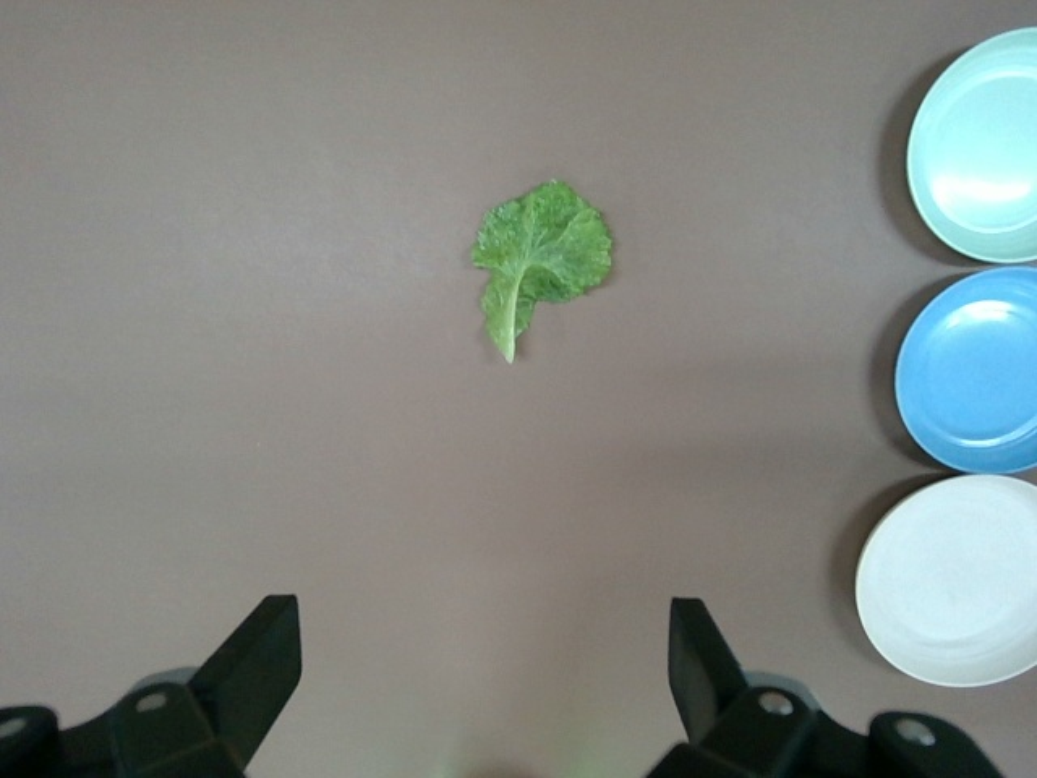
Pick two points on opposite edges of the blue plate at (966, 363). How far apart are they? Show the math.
Physical size ~ 18.5 cm
Edges: (965, 277), (965, 470)
Apparent size = 470 - 277 = 193 px
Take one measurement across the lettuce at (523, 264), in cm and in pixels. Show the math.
Physical size ~ 13.7 cm
Edges: (482, 302), (589, 206)
Apparent size = sqrt((589 - 482)**2 + (302 - 206)**2) = 144 px
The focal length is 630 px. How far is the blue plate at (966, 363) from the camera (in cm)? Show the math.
Distance from the camera = focal length * physical size / apparent size = 630 * 18.5 / 193 = 60.4 cm
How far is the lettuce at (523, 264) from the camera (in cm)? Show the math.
Distance from the camera = focal length * physical size / apparent size = 630 * 13.7 / 144 = 59.9 cm
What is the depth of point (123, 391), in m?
0.642
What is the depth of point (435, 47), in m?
0.580
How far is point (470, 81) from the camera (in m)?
0.584
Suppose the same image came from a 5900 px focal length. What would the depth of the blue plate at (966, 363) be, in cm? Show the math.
Distance from the camera = focal length * physical size / apparent size = 5900 * 18.5 / 193 = 565.5 cm
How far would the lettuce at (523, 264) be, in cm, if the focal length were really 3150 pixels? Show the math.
Distance from the camera = focal length * physical size / apparent size = 3150 * 13.7 / 144 = 299.7 cm
